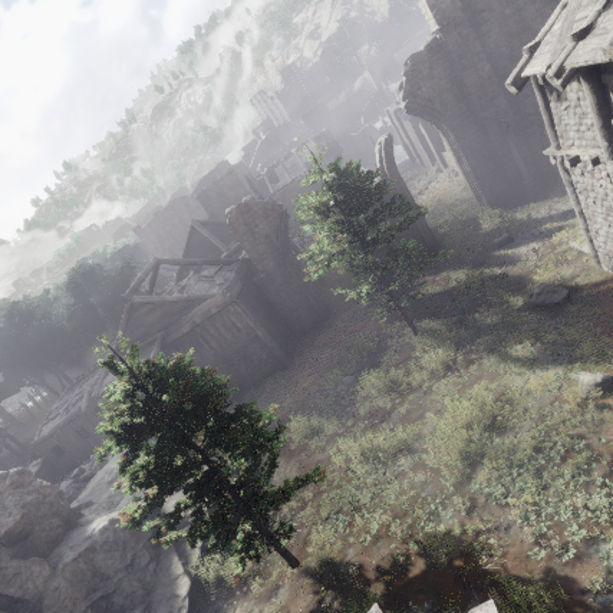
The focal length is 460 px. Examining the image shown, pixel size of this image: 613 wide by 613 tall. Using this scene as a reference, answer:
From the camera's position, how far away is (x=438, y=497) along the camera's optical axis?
12269 mm

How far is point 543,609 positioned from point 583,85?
12510mm

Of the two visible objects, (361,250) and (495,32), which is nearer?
(361,250)

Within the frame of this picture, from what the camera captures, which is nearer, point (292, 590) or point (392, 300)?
point (292, 590)

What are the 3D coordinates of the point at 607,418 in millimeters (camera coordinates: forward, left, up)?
(11847, -7339, -2798)

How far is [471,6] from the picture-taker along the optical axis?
24.3 meters

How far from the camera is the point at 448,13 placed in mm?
24087

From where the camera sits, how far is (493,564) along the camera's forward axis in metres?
10.0

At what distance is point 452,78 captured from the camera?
25.2 metres

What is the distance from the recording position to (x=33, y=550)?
1358 cm

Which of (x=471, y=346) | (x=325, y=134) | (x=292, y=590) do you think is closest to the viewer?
(x=292, y=590)

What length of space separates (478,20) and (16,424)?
55.5m

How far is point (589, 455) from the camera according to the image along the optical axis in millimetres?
11184

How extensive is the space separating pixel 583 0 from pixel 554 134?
3.61 metres

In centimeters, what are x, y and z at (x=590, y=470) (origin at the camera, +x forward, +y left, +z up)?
(1090, -643, -378)

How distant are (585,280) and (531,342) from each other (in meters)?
3.52

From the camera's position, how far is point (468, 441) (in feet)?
44.3

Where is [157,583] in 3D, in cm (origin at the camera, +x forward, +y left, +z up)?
(1364, 475, -879)

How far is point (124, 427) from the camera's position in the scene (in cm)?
1005

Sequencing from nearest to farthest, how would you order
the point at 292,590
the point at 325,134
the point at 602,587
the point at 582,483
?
the point at 602,587, the point at 582,483, the point at 292,590, the point at 325,134

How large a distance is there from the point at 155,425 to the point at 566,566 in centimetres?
915

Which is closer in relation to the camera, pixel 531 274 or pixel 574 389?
pixel 574 389

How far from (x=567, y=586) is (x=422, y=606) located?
291 centimetres
